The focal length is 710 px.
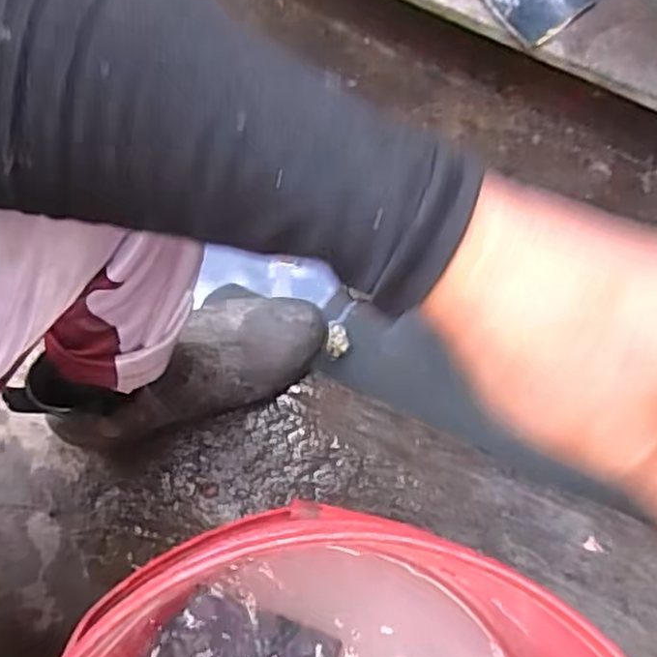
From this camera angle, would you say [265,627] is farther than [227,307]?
No

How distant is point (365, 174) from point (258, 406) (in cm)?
52.3

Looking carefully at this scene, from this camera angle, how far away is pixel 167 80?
0.642 feet

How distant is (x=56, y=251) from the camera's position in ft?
1.00

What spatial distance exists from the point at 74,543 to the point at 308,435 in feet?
0.78

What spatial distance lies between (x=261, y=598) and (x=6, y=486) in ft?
1.06

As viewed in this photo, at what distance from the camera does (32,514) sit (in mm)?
652

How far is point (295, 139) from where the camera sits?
0.630 feet

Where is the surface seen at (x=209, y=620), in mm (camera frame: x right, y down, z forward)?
(-80, 194, 462)

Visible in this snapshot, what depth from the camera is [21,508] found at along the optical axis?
65.3cm

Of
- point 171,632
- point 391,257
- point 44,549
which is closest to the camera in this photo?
point 391,257

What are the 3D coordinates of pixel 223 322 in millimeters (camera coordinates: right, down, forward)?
(-102, -4, 680)

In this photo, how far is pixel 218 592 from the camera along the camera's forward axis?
1.526ft

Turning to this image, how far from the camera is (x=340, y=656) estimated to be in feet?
1.52

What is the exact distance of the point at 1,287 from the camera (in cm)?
30.4

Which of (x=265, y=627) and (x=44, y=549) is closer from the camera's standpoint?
(x=265, y=627)

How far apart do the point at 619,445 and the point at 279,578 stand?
32.6cm

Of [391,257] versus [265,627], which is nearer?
[391,257]

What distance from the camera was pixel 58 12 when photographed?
194 millimetres

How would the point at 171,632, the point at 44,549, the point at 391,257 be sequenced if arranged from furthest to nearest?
the point at 44,549
the point at 171,632
the point at 391,257

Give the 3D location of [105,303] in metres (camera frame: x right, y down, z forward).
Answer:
(-0.124, -0.013, 0.392)

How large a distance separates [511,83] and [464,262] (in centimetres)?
29.3

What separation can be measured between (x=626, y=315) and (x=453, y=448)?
518mm
